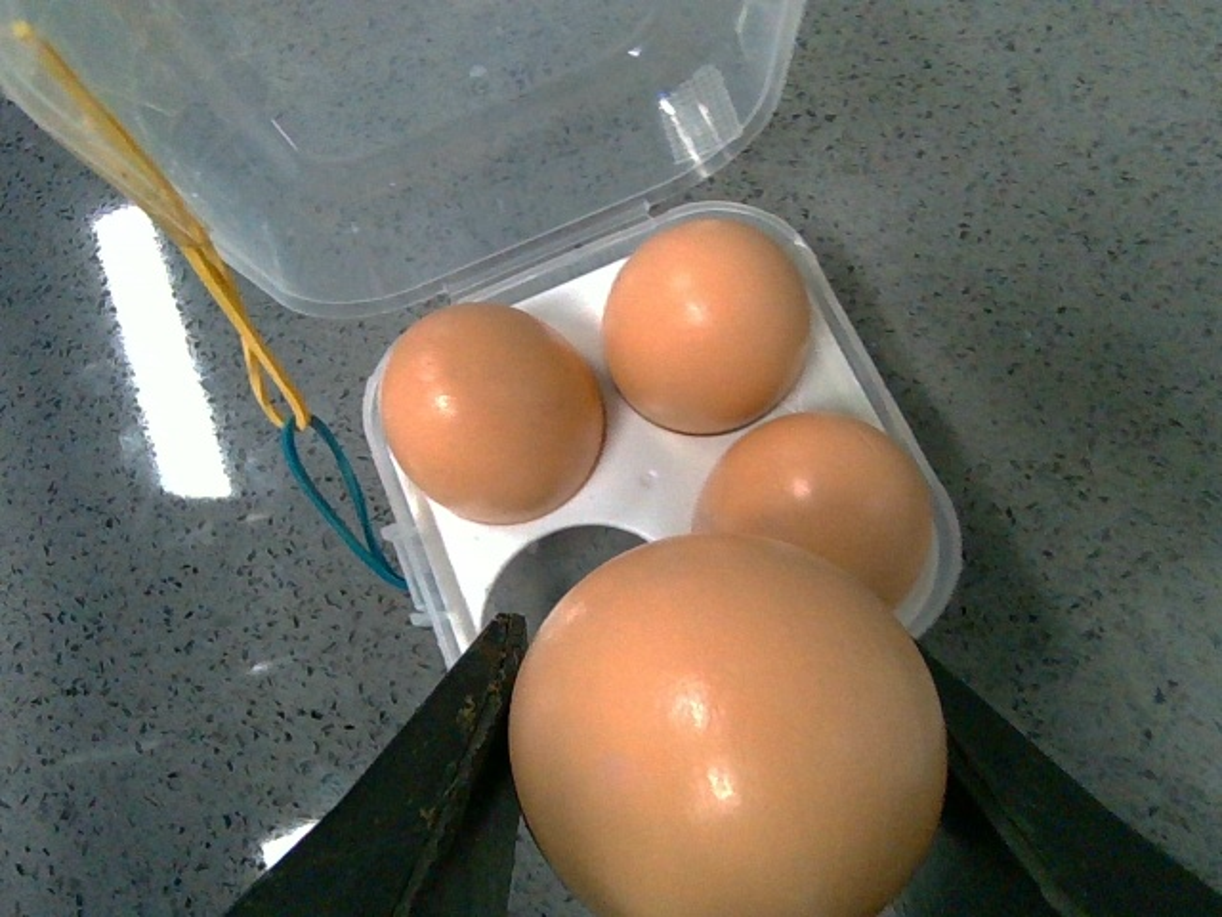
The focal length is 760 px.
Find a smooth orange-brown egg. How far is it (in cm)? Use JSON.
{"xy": [489, 400], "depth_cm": 13.3}
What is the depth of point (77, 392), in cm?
21.4
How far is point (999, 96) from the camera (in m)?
0.210
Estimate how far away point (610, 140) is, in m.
0.219
